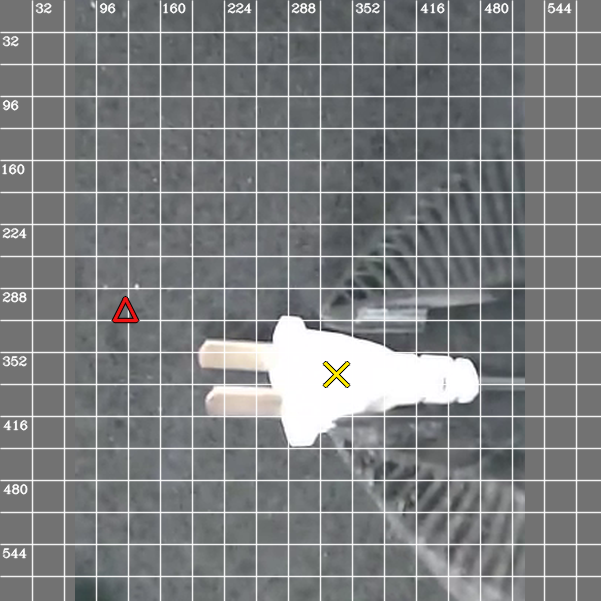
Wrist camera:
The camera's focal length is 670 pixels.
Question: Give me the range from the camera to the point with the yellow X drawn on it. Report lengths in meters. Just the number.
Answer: 0.117

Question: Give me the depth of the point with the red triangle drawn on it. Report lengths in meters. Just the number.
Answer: 0.129

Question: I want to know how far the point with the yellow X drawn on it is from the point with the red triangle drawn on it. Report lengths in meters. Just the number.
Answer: 0.043

